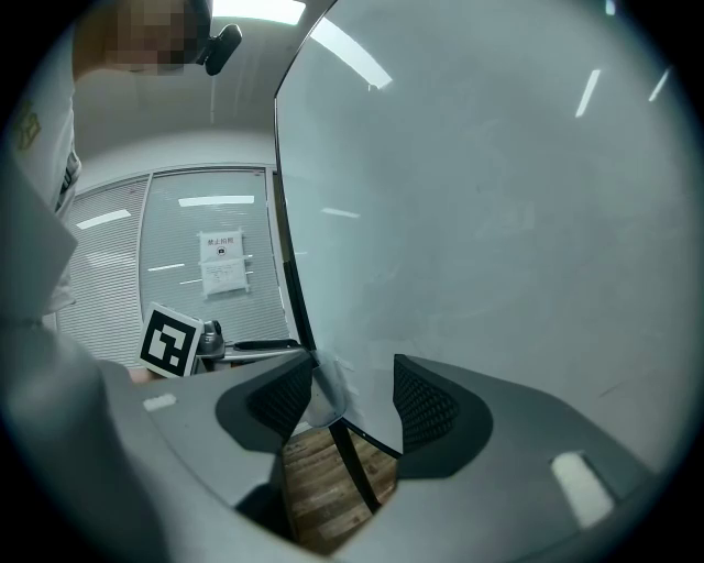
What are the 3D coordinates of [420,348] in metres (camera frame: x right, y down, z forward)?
(0.055, 0.056, 0.124)

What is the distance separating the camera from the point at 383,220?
13.4 centimetres

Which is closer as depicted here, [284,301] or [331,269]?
[331,269]

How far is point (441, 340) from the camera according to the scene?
0.360 feet

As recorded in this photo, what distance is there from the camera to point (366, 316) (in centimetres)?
16.9

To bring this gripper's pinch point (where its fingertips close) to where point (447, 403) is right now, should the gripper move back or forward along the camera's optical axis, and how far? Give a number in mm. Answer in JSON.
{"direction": "back", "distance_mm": 56}

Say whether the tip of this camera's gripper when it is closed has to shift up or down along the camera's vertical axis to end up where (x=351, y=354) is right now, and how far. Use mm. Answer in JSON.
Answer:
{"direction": "down", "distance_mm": 44}

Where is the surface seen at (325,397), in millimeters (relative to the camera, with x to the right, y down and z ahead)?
(-37, 161, 196)

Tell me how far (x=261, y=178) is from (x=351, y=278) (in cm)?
163.2

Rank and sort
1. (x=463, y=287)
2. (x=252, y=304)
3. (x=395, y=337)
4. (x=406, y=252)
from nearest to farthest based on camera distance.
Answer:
(x=463, y=287) → (x=406, y=252) → (x=395, y=337) → (x=252, y=304)

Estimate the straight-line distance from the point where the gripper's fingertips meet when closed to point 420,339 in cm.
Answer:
6.4

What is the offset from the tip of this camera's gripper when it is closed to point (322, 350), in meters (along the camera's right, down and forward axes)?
(-0.043, 0.066, 0.156)

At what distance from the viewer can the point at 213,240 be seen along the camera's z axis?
39.05 inches

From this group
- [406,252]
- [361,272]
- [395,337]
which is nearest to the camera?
[406,252]

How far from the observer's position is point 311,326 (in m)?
0.28

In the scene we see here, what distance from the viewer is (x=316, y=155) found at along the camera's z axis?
197mm

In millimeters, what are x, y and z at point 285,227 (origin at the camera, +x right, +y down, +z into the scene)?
(-135, -104, 312)

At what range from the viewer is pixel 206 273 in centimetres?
93.9

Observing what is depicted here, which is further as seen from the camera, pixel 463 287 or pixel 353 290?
pixel 353 290

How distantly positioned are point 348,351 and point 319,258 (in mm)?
129

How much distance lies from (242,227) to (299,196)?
1200mm

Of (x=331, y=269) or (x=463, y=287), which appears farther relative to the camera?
(x=331, y=269)

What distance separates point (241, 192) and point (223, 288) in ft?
2.64

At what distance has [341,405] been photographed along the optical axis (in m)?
0.21

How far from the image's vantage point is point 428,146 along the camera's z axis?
3.61 inches

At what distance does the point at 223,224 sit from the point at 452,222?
146.3 centimetres

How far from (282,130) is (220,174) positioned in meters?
1.35
